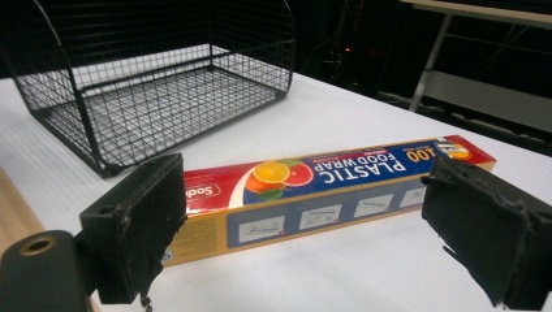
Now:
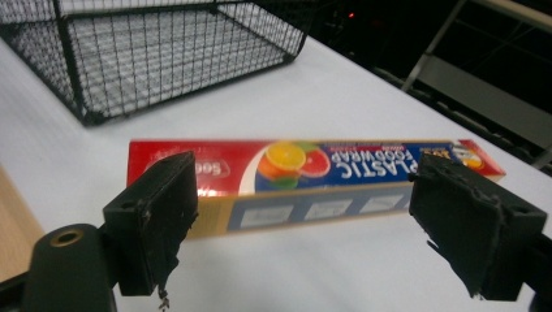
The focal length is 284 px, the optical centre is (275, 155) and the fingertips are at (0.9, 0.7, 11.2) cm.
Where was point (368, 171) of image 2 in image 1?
[351, 175]
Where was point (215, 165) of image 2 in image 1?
[207, 188]
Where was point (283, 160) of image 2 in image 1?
[268, 176]
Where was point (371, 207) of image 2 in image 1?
[364, 209]
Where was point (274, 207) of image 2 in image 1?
[265, 219]
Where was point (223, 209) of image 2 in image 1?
[218, 226]
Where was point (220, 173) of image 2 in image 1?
[212, 193]
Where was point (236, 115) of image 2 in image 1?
[233, 149]
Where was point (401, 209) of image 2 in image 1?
[399, 210]
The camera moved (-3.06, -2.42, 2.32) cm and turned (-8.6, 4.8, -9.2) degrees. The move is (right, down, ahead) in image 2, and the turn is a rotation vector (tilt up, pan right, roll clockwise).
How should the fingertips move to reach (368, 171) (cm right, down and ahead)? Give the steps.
In image 1: (351, 175)
Lens distortion: small
With the camera's turn undone = (351, 175) rotated by (8.6, -4.8, 9.2) degrees = (325, 142)
Parallax in x = 325 − 368 = -43 px
Pixels from centre = 325 − 275 = 50 px
Depth = (focal length × move right − pixels from centre × move ahead) / parallax = (284 × (-3.06) − 50 × 2.32) / (-43) = (-869.04 − 116) / (-43) = -985.04 / (-43) = 22.9 cm
Right of the camera = (x − centre x) × depth / focal length = (368 − 275) × 22.9 / 284 = 7.5 cm
Down from the camera = (y − centre y) × depth / focal length = (171 − 155) × 22.9 / 284 = 1.3 cm
From the fingertips = (right, down, depth) − fingertips = (7.5, 1.3, 22.9) − (0.9, 0.7, 11.2) = (6.6, 0.6, 11.7) cm
Between the fingers? no
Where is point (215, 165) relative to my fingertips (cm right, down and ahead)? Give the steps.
In image 1: (207, 188)
Lens distortion: small
With the camera's turn undone = (207, 188) rotated by (8.6, -4.8, 9.2) degrees = (181, 132)
Parallax in x = 181 − 215 = -34 px
Pixels from centre = 181 − 275 = -94 px
Depth = (focal length × move right − pixels from centre × move ahead) / parallax = (284 × (-3.06) − (-94) × 2.32) / (-34) = (-869.04 − (-218.08)) / (-34) = -650.96 / (-34) = 19.1 cm
Right of the camera = (x − centre x) × depth / focal length = (215 − 275) × 19.1 / 284 = -4.0 cm
Down from the camera = (y − centre y) × depth / focal length = (165 − 155) × 19.1 / 284 = 0.7 cm
From the fingertips = (right, down, depth) − fingertips = (-4.0, 0.7, 19.1) − (0.9, 0.7, 11.2) = (-4.9, 0.0, 7.9) cm
Between the fingers? no
